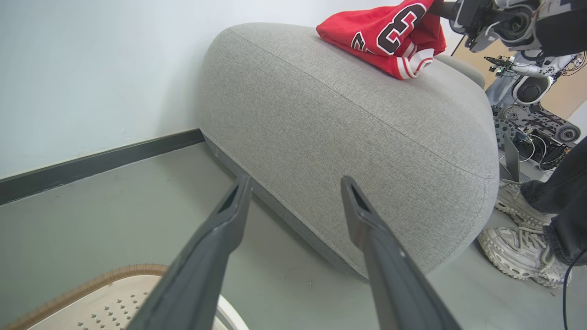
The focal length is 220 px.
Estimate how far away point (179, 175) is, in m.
0.503
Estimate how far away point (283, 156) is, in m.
0.362
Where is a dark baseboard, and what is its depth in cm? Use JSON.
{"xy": [91, 163], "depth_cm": 42.5}
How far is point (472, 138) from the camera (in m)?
0.293
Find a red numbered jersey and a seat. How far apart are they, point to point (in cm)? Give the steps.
Red numbered jersey: at (380, 36), depth ~ 32.7 cm
Seat: at (344, 115), depth ~ 29.8 cm
Difference in the image plane ~ 14.4 cm
Depth difference = 32.7 - 29.8 = 2.9 cm
Straight-line distance = sqrt(difference in the image plane**2 + depth difference**2) = sqrt(14.4**2 + 2.9**2) = 14.7 cm
